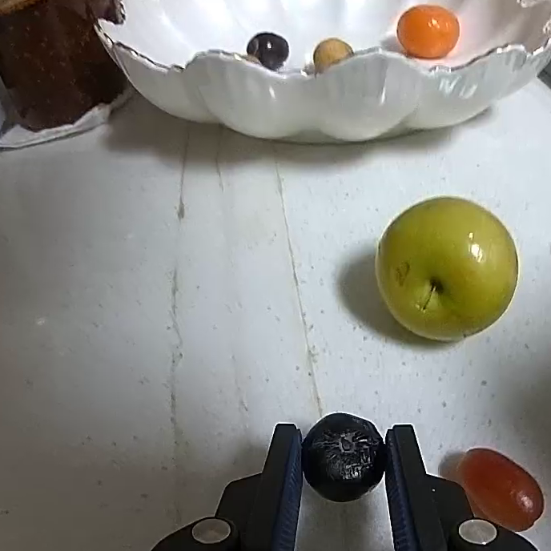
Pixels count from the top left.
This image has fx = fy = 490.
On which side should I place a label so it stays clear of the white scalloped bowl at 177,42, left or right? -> right
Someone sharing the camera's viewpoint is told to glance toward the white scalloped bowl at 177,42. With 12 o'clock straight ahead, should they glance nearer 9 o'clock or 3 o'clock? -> 9 o'clock
